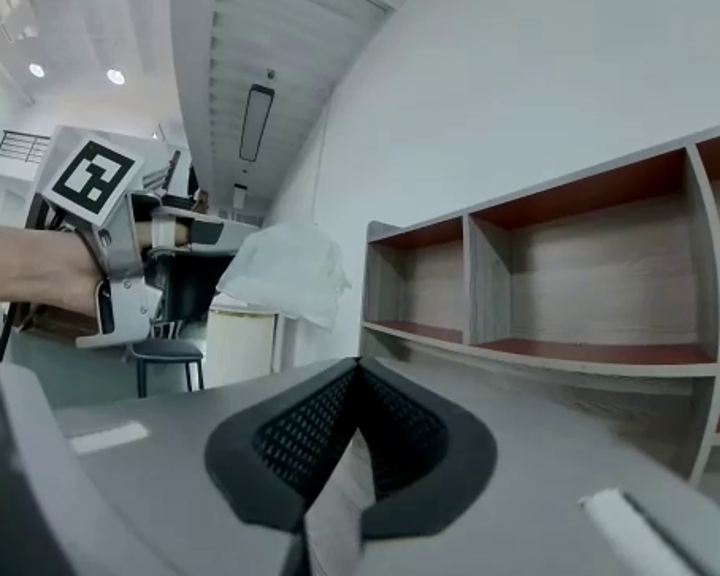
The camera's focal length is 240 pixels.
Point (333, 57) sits 104.4 cm from the camera.
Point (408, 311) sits 56.1 cm from the camera.
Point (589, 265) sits 24.0 cm from the camera.
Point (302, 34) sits 87.7 cm from the camera.
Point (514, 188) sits 33.9 cm from the camera.
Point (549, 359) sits 19.9 cm from the camera.
